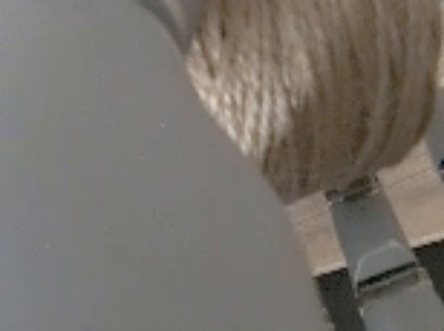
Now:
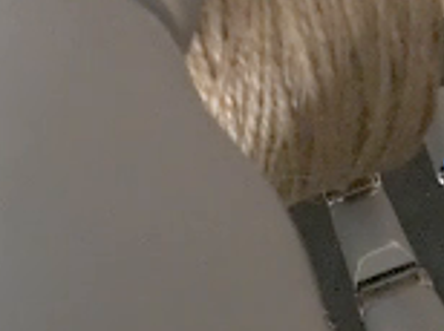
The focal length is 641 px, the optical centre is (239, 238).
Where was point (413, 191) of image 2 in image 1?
out of view
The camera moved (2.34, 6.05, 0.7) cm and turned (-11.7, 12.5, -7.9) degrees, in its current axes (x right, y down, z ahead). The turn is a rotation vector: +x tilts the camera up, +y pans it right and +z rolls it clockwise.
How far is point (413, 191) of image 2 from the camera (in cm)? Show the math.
In image 1: out of view, so can't triangulate
Estimated depth ≈ 52.4 cm
